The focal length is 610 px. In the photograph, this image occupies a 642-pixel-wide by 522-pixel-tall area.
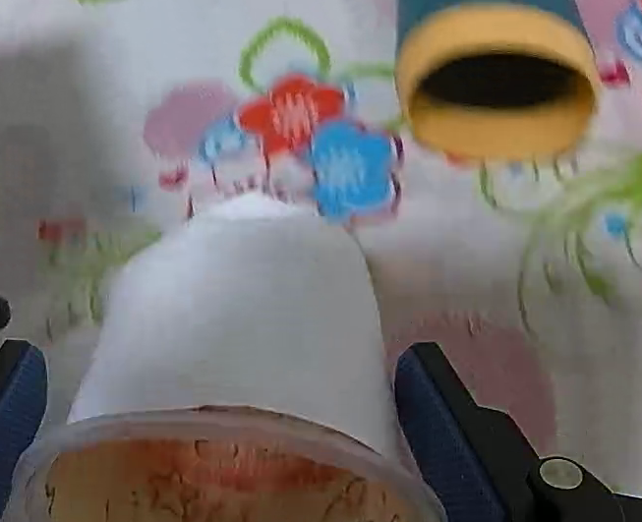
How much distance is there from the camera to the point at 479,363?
17.5 cm

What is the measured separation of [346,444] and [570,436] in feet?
0.34

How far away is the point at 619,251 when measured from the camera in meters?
0.19

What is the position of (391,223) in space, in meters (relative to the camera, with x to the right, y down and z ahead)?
(0.023, -0.012, 0.195)

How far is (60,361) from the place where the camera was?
17.4 centimetres

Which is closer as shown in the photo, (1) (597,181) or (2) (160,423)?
(2) (160,423)

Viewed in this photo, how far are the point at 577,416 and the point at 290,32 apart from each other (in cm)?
17.8

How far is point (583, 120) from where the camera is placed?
18.4 centimetres

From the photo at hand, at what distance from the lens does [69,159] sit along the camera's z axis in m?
0.21

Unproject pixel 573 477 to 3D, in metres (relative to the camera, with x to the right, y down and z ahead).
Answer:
(0.037, 0.031, 0.078)

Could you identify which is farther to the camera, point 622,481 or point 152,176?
point 152,176

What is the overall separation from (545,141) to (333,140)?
0.08 metres

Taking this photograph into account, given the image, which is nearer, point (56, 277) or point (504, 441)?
point (504, 441)

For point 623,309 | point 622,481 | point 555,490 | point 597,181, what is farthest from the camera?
point 597,181

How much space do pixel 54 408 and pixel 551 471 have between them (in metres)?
0.14

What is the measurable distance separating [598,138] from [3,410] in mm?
211

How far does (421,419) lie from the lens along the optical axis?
0.336 feet

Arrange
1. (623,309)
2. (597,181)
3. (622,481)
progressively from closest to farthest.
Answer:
(622,481), (623,309), (597,181)

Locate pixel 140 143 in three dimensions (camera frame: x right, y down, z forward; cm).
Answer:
(-6.6, -4.3, 21.0)

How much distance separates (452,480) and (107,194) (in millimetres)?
157

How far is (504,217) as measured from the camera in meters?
0.20

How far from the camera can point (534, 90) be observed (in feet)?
0.68

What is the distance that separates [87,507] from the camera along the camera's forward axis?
0.354 feet
